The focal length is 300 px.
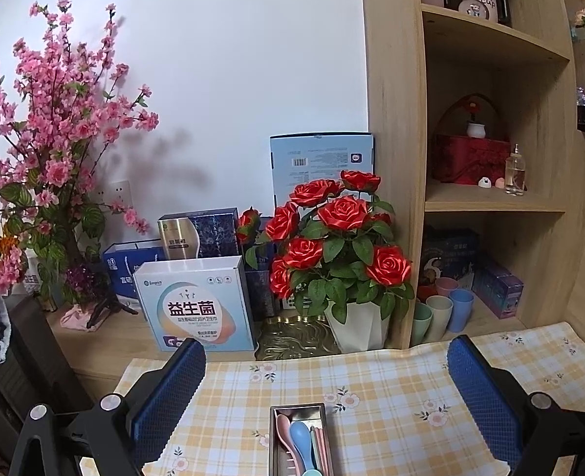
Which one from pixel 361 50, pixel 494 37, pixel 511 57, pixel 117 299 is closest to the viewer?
pixel 494 37

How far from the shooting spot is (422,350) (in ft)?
2.017

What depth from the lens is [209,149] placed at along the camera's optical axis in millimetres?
852

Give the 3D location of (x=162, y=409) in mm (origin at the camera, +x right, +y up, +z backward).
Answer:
(-40, -50, -74)

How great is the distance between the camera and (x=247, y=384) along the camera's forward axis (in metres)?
0.587

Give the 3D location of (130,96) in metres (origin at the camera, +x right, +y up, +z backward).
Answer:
(-0.529, 0.453, -0.791)

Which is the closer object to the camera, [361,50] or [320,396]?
[320,396]

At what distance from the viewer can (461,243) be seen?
32.67 inches

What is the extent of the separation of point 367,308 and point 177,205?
26.04 inches

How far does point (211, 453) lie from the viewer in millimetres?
416

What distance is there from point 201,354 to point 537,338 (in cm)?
84.6

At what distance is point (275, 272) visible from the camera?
59.3cm

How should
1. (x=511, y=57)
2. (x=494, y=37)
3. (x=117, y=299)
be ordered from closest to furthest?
(x=494, y=37) → (x=511, y=57) → (x=117, y=299)

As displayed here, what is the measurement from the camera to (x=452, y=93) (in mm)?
752

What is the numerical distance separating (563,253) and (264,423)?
0.807m

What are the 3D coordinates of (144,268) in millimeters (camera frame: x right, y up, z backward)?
(-373, -72, -688)

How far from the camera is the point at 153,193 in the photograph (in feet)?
2.945

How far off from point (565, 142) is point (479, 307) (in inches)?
22.17

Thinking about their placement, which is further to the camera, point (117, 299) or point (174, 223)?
point (117, 299)

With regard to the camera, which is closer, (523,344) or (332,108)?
(523,344)

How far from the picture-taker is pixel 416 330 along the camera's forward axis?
634 millimetres

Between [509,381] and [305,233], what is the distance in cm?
44.7

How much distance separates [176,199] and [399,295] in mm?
719
